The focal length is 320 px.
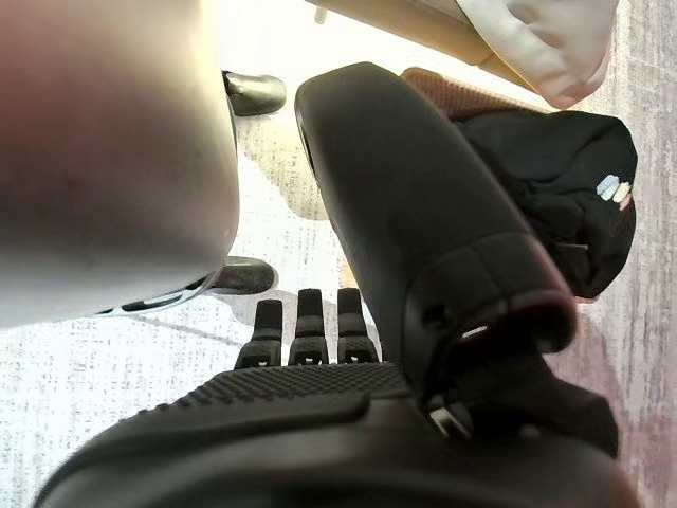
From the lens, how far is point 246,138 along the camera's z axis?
28.06 inches

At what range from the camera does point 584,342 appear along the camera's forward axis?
94.1 cm

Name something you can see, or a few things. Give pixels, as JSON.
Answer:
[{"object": "black garment", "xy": [549, 181]}]

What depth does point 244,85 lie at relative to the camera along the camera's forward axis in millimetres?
681

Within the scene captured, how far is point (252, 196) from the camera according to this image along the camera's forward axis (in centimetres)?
71.7

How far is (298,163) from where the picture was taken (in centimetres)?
73.8
